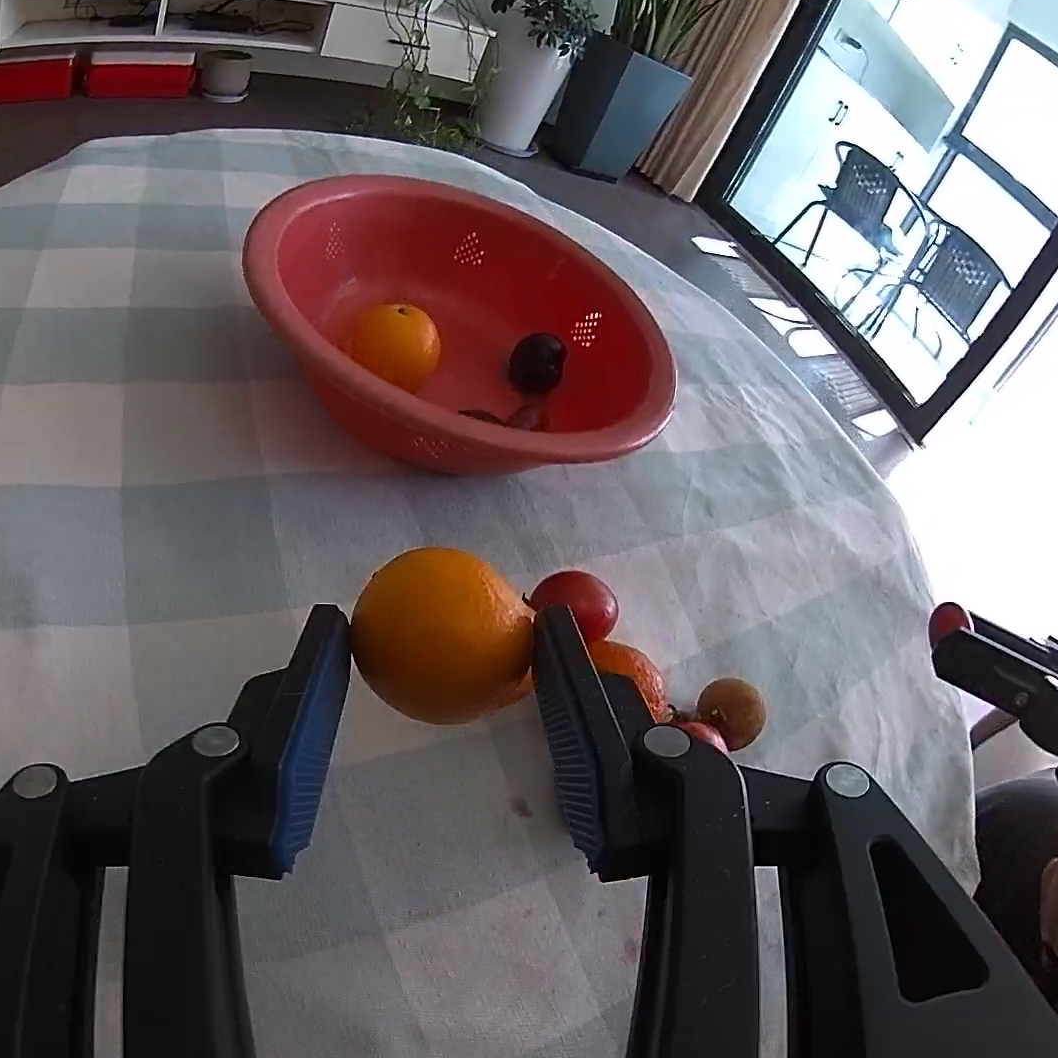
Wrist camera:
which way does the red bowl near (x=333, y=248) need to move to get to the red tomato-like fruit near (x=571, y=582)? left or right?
right

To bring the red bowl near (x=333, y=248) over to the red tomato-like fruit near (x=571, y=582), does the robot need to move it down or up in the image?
down

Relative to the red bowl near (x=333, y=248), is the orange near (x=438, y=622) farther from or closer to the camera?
closer

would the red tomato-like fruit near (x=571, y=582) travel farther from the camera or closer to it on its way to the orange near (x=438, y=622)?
closer

